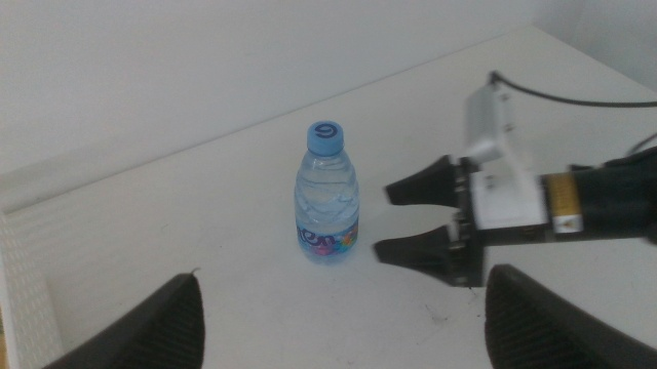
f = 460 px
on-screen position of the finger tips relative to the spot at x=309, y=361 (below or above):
Above.
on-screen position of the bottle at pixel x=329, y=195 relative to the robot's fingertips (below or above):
Above.
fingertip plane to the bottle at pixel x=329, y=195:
11.4 in.
